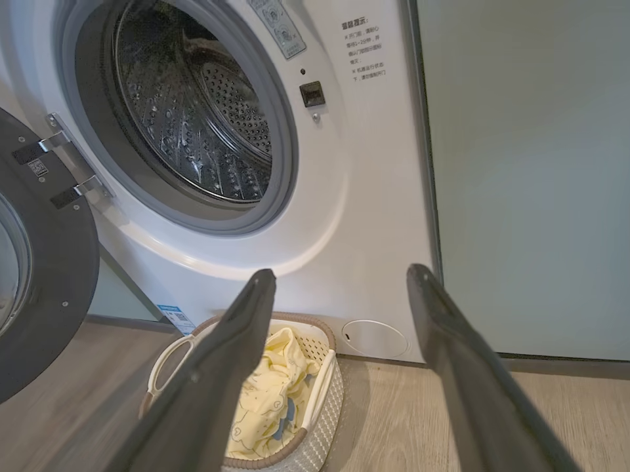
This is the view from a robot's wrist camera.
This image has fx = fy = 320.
Could you estimate how far the point at (74, 389) is from the camera? Report lengths in inches. Answer: 31.5 inches.
How far off is the point at (390, 98) from whoever took this picture? Report lengths in inches. Answer: 10.6 inches.
checking depth order, the point at (134, 160) or the point at (482, 34) nearer the camera? Answer: The point at (482, 34).
For this image, determine the depth of the point at (211, 267). Report lengths in inches. Answer: 21.2 inches.
Distance of the point at (334, 453) from the lens? Report lengths in inches. Answer: 18.6 inches.
Distance between the point at (482, 34) and the point at (390, 98) please
Report lengths in inches. Answer: 3.2 inches.
